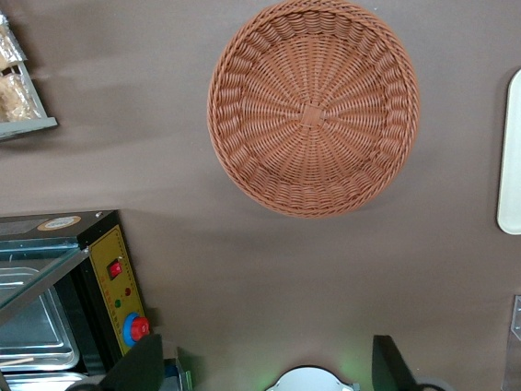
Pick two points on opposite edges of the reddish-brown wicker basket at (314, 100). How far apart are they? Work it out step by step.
True size ≈ 28.6 cm
Edge pixels: (208, 108), (418, 108)
Apparent size = 418 − 208 = 210 px
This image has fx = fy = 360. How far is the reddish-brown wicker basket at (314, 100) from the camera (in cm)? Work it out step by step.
Depth = focal length × true size ÷ apparent size = 360 × 28.6 ÷ 210 = 49.0 cm
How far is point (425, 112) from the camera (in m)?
0.537
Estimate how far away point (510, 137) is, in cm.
54.4
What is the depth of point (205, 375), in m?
0.751
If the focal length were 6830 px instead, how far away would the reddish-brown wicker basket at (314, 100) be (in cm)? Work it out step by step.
Depth = focal length × true size ÷ apparent size = 6830 × 28.6 ÷ 210 = 930.2 cm
